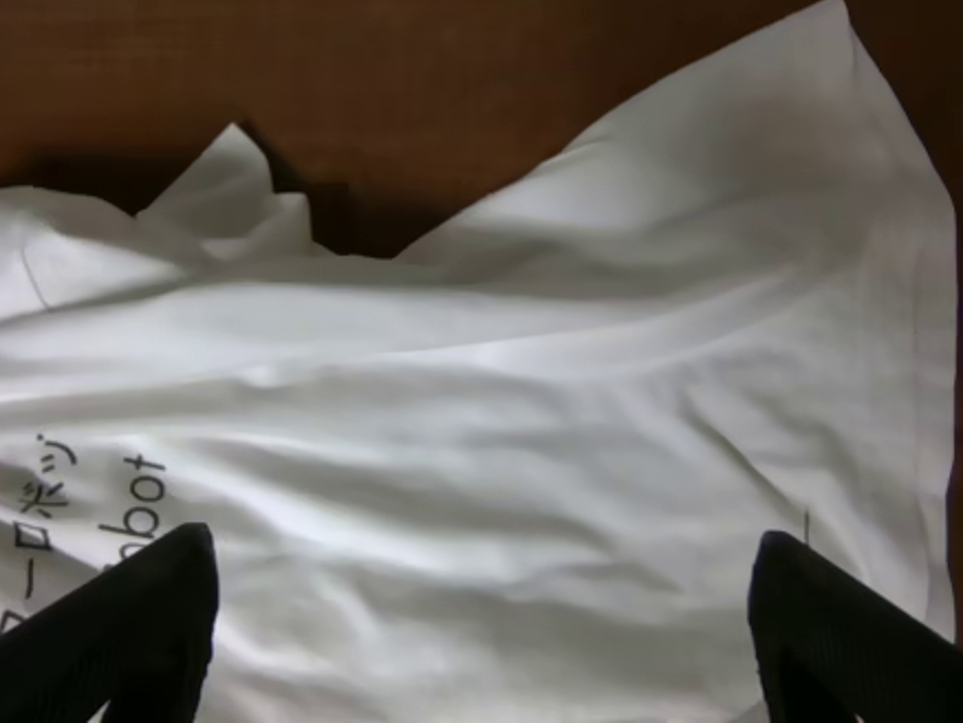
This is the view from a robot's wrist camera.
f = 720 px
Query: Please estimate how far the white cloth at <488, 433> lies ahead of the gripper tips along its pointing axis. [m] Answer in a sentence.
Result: In the gripper's forward direction, the gap from the tips to the white cloth at <488, 433> measures 0.160 meters.
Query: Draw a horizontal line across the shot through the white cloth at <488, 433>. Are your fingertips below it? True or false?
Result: True.
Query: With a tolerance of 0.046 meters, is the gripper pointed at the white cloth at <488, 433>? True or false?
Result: False
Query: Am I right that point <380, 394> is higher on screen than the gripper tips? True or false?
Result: True.
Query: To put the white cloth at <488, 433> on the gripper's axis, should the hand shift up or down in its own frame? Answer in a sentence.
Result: For pointing at the white cloth at <488, 433>, the required vertical shift in gripper coordinates is down.
